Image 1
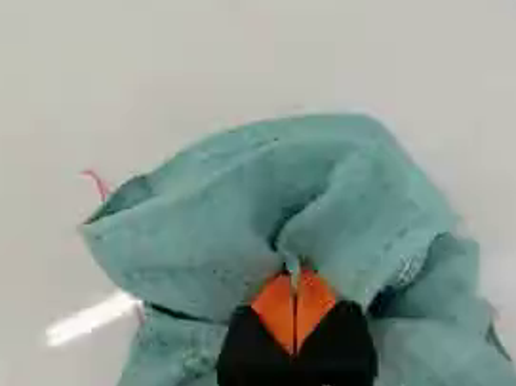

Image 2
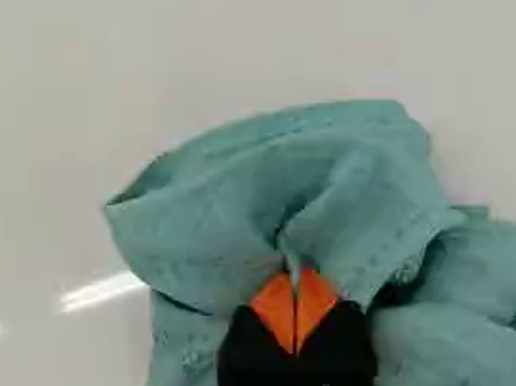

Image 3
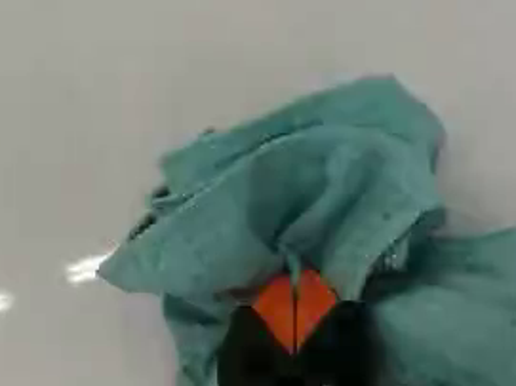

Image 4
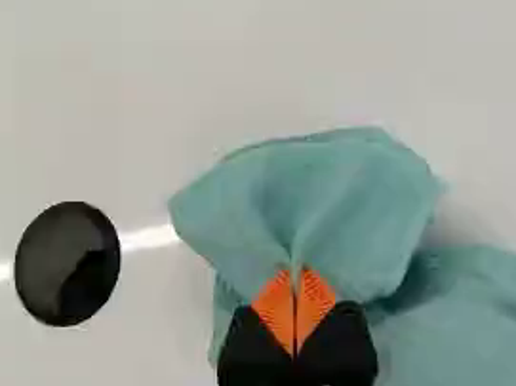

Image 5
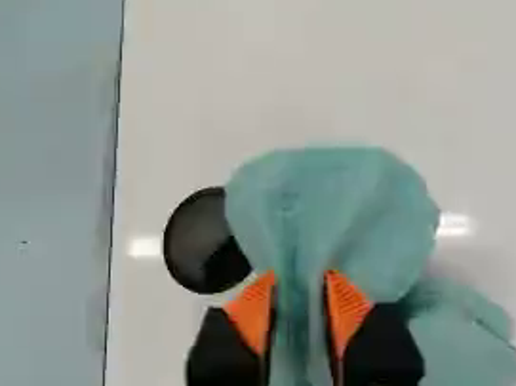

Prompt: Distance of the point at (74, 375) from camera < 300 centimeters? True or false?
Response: True

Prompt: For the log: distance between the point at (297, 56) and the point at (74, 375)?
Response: Around 112.2 centimeters.

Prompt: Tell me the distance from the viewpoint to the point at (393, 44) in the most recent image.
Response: 37.0 centimeters from the camera.

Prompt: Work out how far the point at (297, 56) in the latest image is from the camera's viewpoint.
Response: The point at (297, 56) in the latest image sits about 39.3 centimeters away.

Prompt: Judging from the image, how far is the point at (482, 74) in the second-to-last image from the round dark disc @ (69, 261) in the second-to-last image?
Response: Approximately 29.5 centimeters.

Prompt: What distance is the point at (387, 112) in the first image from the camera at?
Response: Estimated at 22.2 centimeters.

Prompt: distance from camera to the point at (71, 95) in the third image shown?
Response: It's about 26.0 centimeters away.

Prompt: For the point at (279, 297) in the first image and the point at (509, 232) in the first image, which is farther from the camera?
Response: The point at (509, 232) in the first image is deeper.

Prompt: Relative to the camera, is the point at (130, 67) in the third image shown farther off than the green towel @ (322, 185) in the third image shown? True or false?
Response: True

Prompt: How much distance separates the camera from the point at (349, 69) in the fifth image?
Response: Around 37.5 centimeters.

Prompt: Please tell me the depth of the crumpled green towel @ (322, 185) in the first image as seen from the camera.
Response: Somewhere near 18.0 centimeters.

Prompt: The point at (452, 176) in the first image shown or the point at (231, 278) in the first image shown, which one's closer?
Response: It's the point at (231, 278) in the first image shown.

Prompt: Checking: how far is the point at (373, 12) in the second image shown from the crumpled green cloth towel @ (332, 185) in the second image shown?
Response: Close to 11.5 centimeters.

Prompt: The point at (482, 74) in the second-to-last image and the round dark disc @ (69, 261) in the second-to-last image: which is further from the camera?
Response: The round dark disc @ (69, 261) in the second-to-last image is more distant.

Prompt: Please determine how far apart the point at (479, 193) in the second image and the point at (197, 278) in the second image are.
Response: I'd say 13.1 centimeters.

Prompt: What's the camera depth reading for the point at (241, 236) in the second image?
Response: Roughly 17.4 centimeters.

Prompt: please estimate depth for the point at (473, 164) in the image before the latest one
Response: It's about 26.1 centimeters away.

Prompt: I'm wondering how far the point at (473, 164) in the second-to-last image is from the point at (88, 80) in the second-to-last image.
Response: Approximately 27.5 centimeters.

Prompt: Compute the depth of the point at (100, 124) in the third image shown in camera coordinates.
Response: Around 25.3 centimeters.

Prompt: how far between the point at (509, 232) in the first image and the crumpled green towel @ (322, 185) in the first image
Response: Just about 9.0 centimeters.

